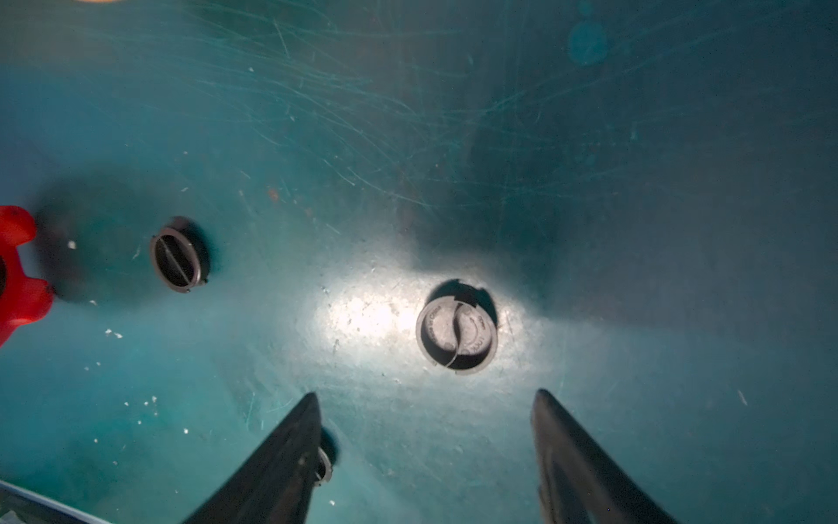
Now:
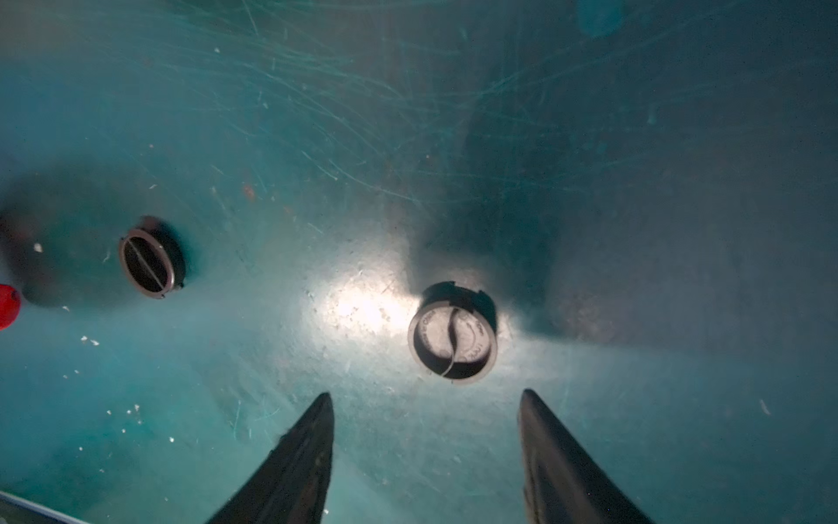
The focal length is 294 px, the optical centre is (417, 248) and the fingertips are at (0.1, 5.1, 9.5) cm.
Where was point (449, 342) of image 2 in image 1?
[454, 335]
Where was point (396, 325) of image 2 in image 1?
[404, 319]
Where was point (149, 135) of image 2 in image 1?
[184, 143]
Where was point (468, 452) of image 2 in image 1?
[469, 442]
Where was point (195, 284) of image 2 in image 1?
[218, 280]
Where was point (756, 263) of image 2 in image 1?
[730, 265]
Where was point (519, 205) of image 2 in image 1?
[518, 210]
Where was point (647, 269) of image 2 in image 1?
[633, 269]
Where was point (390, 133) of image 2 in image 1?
[403, 144]
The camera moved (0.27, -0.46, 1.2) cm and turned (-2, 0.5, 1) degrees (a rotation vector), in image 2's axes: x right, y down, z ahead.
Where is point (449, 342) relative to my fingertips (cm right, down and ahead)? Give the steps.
In image 1: (454, 335)
Lens distortion: small
Without the rotation = (454, 335) rotated by (2, -0.5, -1) degrees = (452, 323)
Parallax in y = 323 - 342 = -19 px
Pixels from centre = 323 - 248 = 75 px
Depth = (focal length × move down - pixels from centre × move ahead) / parallax = (294 × (-0.46) - 75 × 1.2) / (-19) = (-135.24 - 90) / (-19) = -225.24 / (-19) = 11.9 cm
Right of the camera ≈ 1.3 cm
Down from the camera ≈ 3.5 cm
Offset = (right, down, depth) - fingertips = (1.3, 3.5, 11.9) - (0.1, 5.1, 9.5) = (1.2, -1.6, 2.4) cm
Between the fingers? no
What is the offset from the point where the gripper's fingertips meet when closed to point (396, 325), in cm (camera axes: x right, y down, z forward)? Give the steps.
In image 1: (404, 319)
Lens distortion: small
Without the rotation = (404, 319) rotated by (2, -0.5, -1) degrees = (403, 308)
Parallax in y = 308 - 325 = -17 px
Pixels from centre = 308 - 248 = 60 px
Depth = (focal length × move down - pixels from centre × move ahead) / parallax = (294 × (-0.46) - 60 × 1.2) / (-17) = (-135.24 - 72) / (-17) = -207.24 / (-17) = 12.2 cm
Right of the camera ≈ -0.9 cm
Down from the camera ≈ 3.0 cm
Offset = (right, down, depth) - fingertips = (-0.9, 3.0, 12.2) - (0.1, 5.1, 9.5) = (-1.0, -2.1, 2.7) cm
Between the fingers? no
